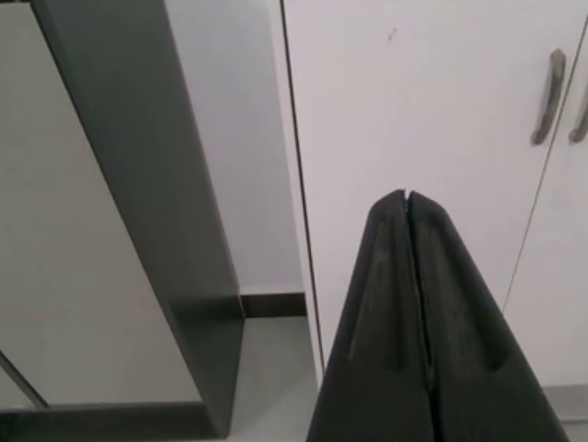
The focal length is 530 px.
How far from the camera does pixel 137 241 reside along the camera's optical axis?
0.594 m

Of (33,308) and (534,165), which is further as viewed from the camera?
(33,308)

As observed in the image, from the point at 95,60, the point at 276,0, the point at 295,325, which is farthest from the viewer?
the point at 295,325

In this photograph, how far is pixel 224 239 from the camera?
97.6cm

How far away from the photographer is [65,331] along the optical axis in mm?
719

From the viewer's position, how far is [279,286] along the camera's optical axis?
3.578 feet

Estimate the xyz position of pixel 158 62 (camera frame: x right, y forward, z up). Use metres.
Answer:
(-0.159, 0.667, 0.189)

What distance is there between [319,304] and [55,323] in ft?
1.091

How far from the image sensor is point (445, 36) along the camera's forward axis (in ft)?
1.342

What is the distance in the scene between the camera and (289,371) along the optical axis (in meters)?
1.037

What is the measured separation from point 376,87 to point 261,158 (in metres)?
0.433

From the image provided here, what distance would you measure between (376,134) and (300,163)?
75 millimetres

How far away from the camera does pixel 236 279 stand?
105.5 cm

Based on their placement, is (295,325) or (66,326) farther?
(295,325)

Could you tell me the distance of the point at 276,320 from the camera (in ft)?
3.645

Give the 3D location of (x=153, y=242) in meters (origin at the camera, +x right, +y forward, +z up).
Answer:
(-0.160, 0.642, -0.026)

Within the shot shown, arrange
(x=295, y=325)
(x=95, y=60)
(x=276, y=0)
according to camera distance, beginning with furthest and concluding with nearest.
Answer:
(x=295, y=325), (x=95, y=60), (x=276, y=0)

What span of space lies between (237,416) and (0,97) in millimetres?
705

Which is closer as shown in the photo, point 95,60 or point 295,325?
point 95,60

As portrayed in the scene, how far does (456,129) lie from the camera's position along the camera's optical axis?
47.0 cm

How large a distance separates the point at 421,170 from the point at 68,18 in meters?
0.326

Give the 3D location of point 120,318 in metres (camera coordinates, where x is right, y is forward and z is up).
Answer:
(-0.213, 0.690, -0.121)

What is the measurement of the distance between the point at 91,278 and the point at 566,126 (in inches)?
20.78
